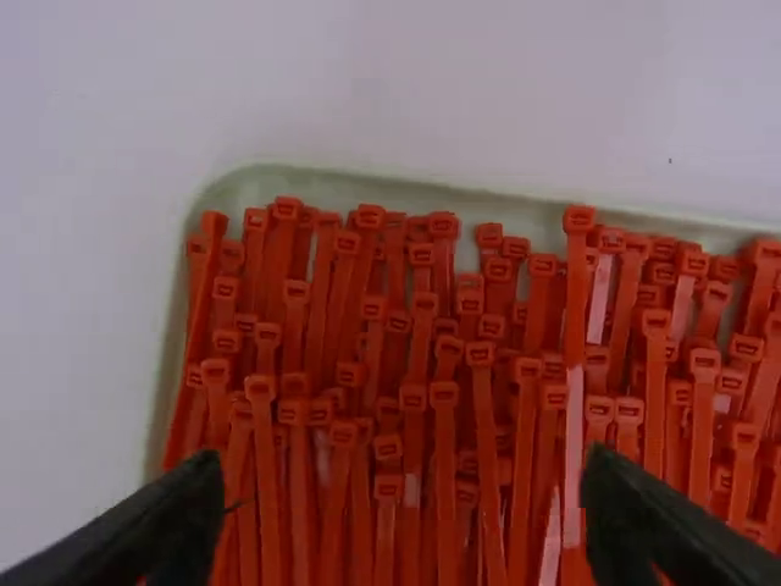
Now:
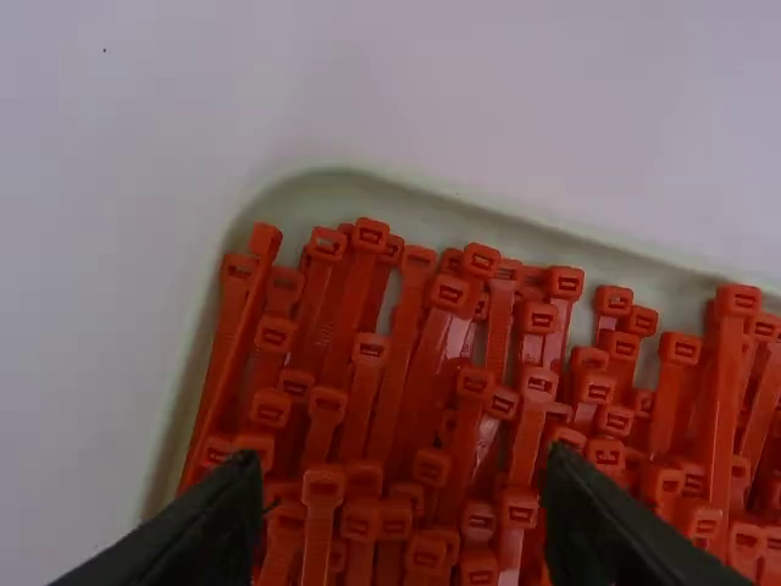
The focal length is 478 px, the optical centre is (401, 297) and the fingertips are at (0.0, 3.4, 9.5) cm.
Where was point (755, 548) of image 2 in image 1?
[608, 415]
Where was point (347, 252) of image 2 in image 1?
[270, 223]
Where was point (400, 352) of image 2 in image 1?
[320, 290]
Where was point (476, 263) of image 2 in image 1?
[364, 219]
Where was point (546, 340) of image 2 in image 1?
[433, 270]
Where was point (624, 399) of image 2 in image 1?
[504, 311]
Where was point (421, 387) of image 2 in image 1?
[338, 315]
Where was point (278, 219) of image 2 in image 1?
[223, 206]
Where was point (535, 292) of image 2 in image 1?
[421, 235]
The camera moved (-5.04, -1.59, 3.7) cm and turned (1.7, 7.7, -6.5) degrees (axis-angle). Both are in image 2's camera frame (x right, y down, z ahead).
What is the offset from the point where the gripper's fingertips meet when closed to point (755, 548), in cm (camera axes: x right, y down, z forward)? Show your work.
Match in image 1: (608, 415)
Lens distortion: small
Corrected for the turn = (608, 415) rotated by (-1.7, -7.7, 6.5) degrees = (522, 443)
Parallax in x = 522 - 755 = -233 px
Pixels from centre = 522 - 401 = 121 px
Depth = (focal length * move right - pixels from centre * move ahead) / parallax = (478 * (-5.04) - 121 * 3.7) / (-233) = (-2409.12 - 447.7) / (-233) = -2856.82 / (-233) = 12.3 cm
Right of the camera = (x - centre x) * depth / focal length = (755 - 401) * 12.3 / 478 = 9.1 cm
Down from the camera = (y - centre y) * depth / focal length = (548 - 297) * 12.3 / 478 = 6.5 cm
Offset = (right, down, depth) - fingertips = (9.1, 6.5, 12.3) - (0.0, 3.4, 9.5) = (9.1, 3.1, 2.8) cm
Between the fingers? no
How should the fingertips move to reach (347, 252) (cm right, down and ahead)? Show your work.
Match in image 1: (270, 223)
Lens distortion: small
Corrected for the turn = (270, 223) rotated by (-1.7, -7.7, 6.5) degrees = (208, 216)
Parallax in x = 208 - 347 = -139 px
Pixels from centre = 208 - 401 = -193 px
Depth = (focal length * move right - pixels from centre * move ahead) / parallax = (478 * (-5.04) - (-193) * 3.7) / (-139) = (-2409.12 - (-714.1)) / (-139) = -1695.02 / (-139) = 12.2 cm
Right of the camera = (x - centre x) * depth / focal length = (347 - 401) * 12.2 / 478 = -1.4 cm
Down from the camera = (y - centre y) * depth / focal length = (252 - 297) * 12.2 / 478 = -1.1 cm
Offset = (right, down, depth) - fingertips = (-1.4, -1.1, 12.2) - (0.0, 3.4, 9.5) = (-1.4, -4.5, 2.7) cm
Between the fingers? no
